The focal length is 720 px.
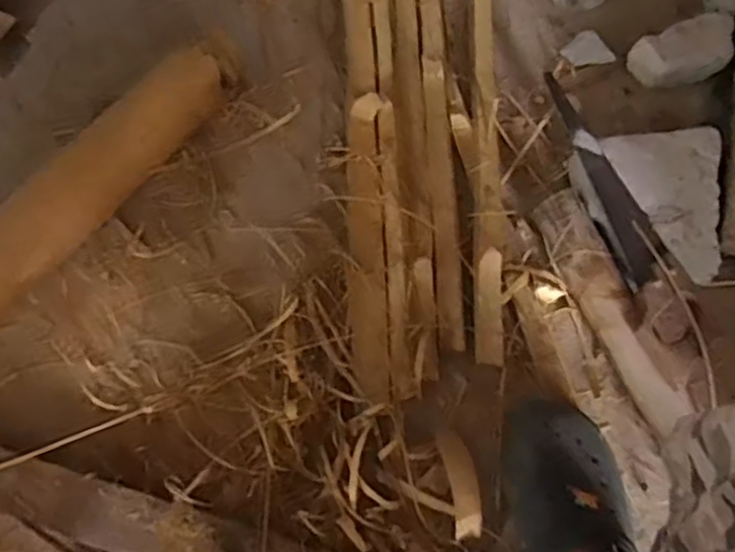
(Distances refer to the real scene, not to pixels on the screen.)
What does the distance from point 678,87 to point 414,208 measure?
16.82 inches

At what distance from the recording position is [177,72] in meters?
0.879

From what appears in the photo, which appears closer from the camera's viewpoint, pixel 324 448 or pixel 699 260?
pixel 324 448

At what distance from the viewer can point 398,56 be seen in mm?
1001

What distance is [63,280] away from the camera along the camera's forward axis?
86.5 cm

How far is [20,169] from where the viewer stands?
0.973m

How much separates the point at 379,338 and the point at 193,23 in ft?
1.770

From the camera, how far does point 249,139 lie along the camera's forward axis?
96.1cm

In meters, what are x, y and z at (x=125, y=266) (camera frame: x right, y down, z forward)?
(-0.297, -0.013, 0.878)

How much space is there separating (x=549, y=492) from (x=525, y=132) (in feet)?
1.615

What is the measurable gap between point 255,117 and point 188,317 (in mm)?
294

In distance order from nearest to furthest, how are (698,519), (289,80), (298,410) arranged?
(698,519), (298,410), (289,80)

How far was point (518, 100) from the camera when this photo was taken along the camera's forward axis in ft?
3.274

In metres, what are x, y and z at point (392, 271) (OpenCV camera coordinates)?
(0.030, -0.007, 0.878)

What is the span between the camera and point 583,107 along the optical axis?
99.7 cm

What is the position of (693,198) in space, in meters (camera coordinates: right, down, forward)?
(0.399, -0.097, 0.879)

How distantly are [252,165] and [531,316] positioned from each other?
40.5cm

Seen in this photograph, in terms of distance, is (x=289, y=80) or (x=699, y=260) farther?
(x=289, y=80)

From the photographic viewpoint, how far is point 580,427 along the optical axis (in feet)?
2.518

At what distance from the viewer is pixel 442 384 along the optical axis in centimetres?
83.7

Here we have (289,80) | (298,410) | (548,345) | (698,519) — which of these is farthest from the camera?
(289,80)

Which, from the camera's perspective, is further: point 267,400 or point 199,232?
point 199,232

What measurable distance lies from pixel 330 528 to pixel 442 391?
19.6cm
